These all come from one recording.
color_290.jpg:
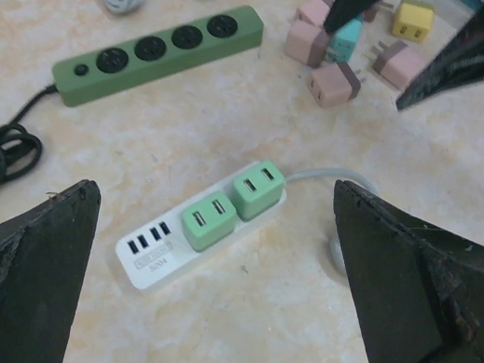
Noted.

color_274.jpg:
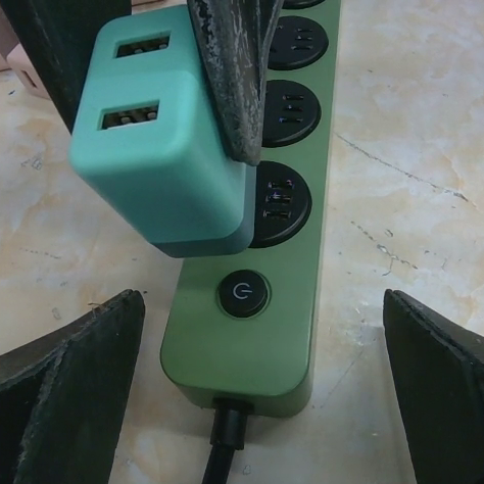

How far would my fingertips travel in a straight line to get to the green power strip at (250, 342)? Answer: 21 mm
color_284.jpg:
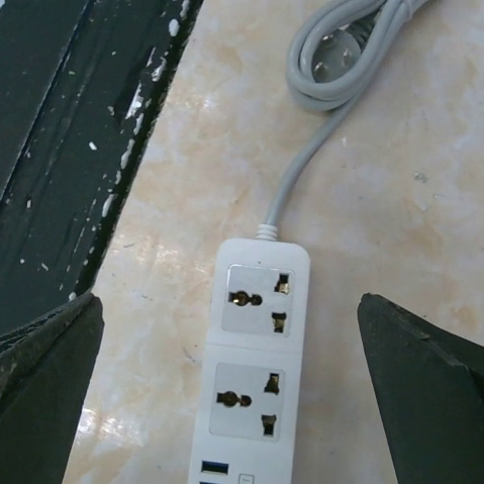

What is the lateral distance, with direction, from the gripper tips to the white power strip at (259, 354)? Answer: right by 11 mm
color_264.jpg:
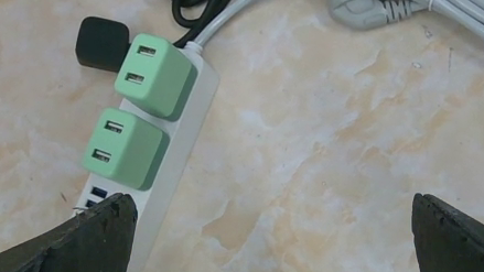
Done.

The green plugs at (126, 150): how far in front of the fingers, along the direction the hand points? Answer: 91 mm
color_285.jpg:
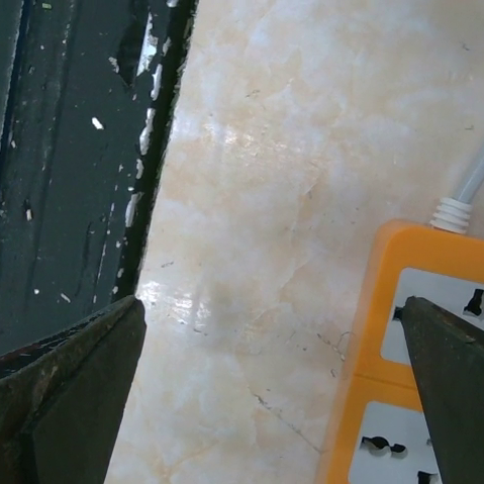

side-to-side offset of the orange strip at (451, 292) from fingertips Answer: right by 58 mm
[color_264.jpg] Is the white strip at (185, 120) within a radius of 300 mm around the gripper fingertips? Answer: yes
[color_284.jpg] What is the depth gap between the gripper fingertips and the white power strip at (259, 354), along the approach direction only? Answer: 17 mm
